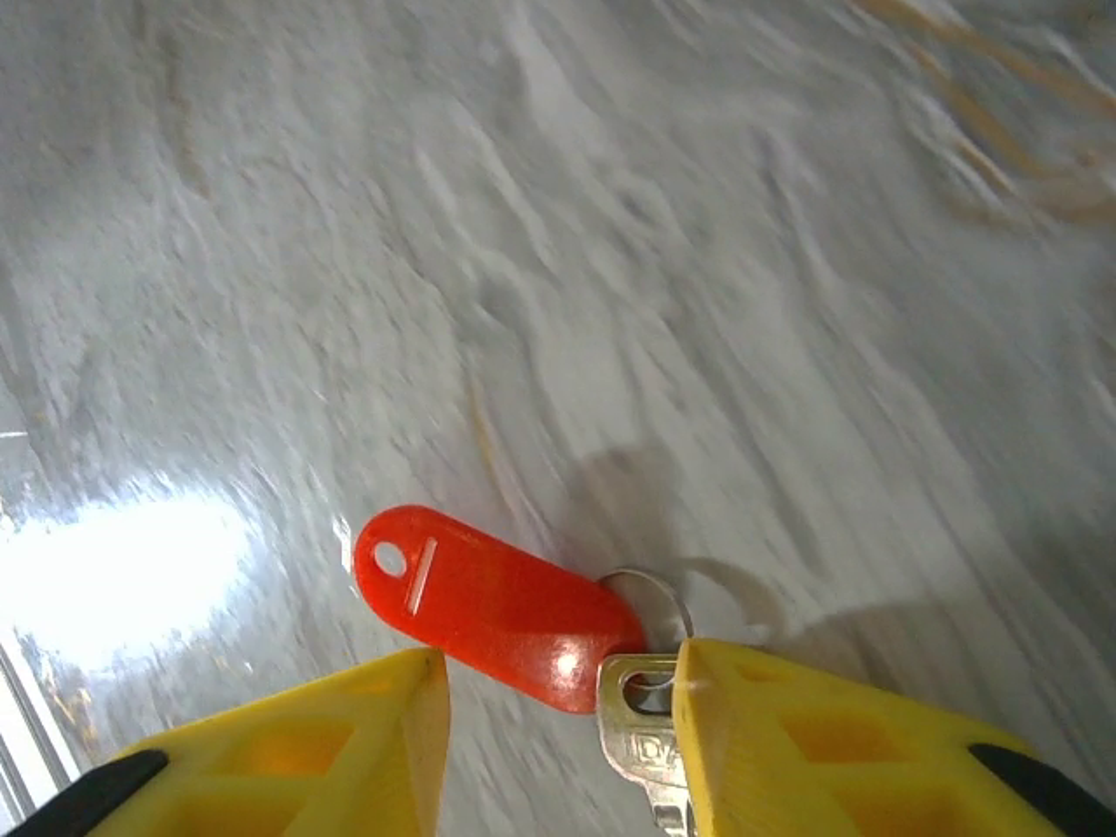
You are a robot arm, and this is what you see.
(1) If someone slid the silver key over to the red oblong tag, would it travel up or down in the frame?
Solution: up
(2) Compared with 3 centimetres, is the red oblong tag wider? True or false?
Solution: false
